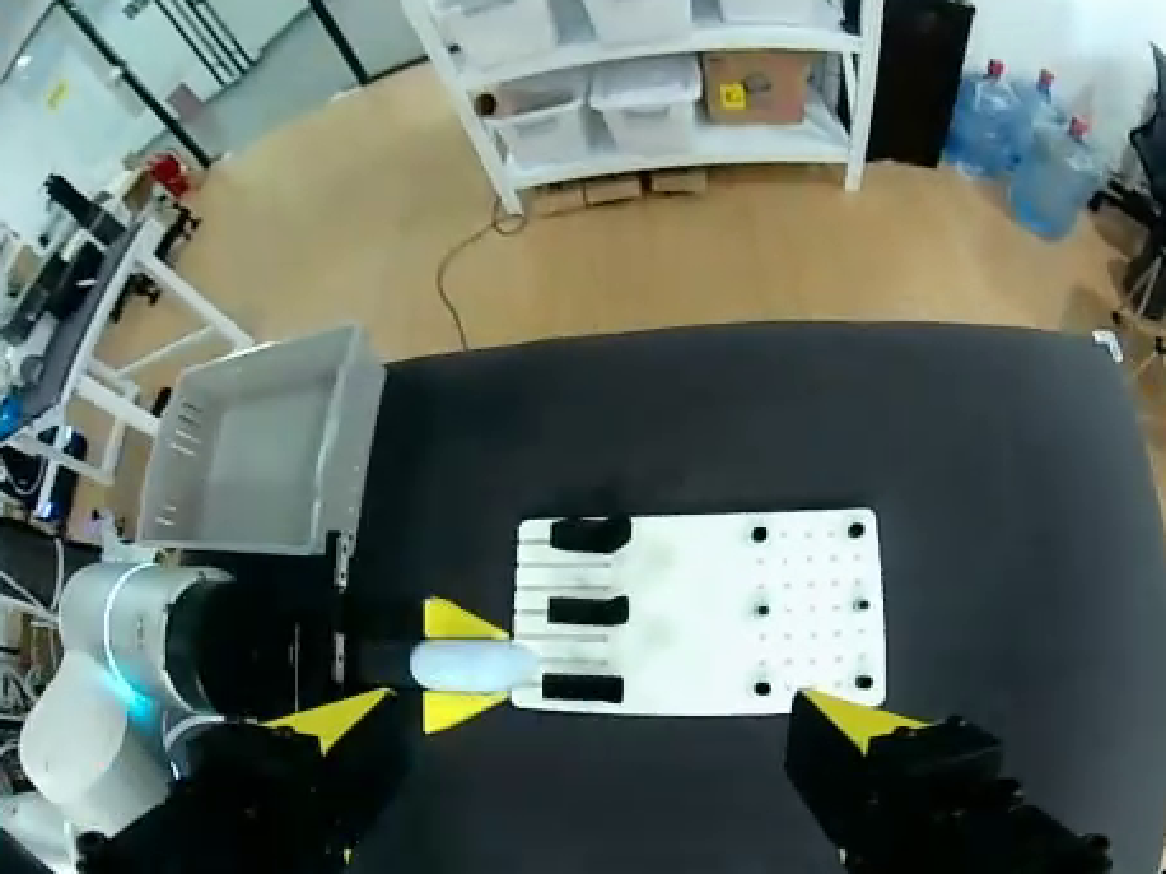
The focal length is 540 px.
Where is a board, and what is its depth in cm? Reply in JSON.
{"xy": [709, 612], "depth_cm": 40.5}
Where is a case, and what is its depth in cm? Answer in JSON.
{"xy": [472, 666], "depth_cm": 21.4}
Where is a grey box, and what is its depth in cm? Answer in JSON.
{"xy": [266, 439], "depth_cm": 56.5}
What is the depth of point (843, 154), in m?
1.290
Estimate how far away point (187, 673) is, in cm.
17.6
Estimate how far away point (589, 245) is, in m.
1.511
